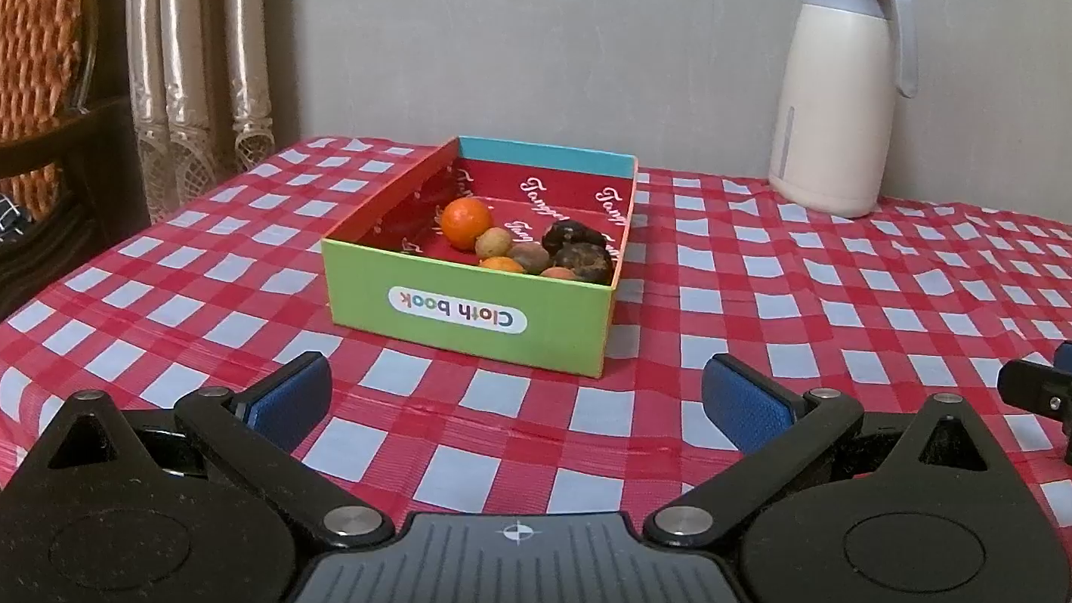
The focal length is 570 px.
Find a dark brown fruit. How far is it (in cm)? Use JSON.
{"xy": [588, 261], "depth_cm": 37.1}
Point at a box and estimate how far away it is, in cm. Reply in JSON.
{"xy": [395, 278], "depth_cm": 30.4}
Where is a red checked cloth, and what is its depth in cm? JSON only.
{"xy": [906, 301], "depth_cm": 37.0}
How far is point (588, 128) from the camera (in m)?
0.701
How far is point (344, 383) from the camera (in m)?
0.286
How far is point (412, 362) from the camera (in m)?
0.307
